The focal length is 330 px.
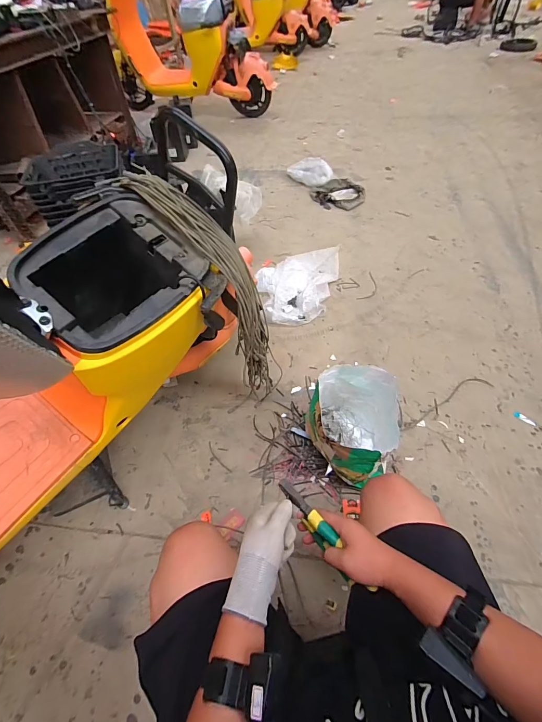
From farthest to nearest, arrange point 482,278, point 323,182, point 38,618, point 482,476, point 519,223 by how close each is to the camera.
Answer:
point 323,182, point 519,223, point 482,278, point 482,476, point 38,618

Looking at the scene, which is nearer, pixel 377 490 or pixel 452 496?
pixel 377 490

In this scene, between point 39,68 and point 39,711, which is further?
point 39,68

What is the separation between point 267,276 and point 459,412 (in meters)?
0.863

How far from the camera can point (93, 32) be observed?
1.795m

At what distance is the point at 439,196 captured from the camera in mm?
1750

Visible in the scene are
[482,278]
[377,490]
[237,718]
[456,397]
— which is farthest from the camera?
[482,278]

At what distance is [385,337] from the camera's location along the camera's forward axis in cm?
120.0

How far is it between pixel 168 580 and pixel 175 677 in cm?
12.1

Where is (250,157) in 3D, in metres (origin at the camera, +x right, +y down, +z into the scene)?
(-0.145, -1.413, 2.254)

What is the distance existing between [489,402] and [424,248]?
0.808 meters

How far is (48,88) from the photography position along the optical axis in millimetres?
1663

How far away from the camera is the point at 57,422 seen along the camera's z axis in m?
0.731

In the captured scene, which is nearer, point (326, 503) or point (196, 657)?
point (196, 657)

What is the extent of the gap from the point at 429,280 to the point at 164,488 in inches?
49.77

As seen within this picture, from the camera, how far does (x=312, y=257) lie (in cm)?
145.8

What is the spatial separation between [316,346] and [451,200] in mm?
1237

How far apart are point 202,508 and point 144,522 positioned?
0.497 feet

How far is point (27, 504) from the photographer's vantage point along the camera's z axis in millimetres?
667

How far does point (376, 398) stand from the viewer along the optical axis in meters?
0.858

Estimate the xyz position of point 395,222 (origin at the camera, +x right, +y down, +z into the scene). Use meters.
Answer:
(0.616, -0.694, 1.630)

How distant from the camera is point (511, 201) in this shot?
1.688 meters

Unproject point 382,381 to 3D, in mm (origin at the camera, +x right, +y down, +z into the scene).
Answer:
(273, 51, 815)
